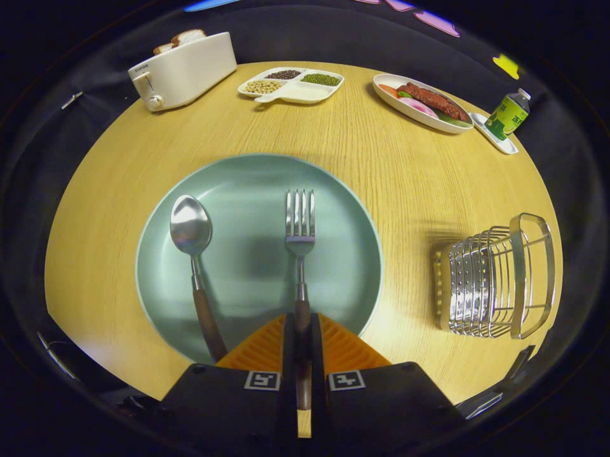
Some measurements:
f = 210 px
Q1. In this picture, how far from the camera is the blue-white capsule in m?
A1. I don't see a blue-white capsule.

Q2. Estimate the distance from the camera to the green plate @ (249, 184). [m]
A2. Along the camera's viewing axis, the green plate @ (249, 184) is 0.183 m out.

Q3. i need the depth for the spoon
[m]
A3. The photo places the spoon at a depth of 0.161 m.

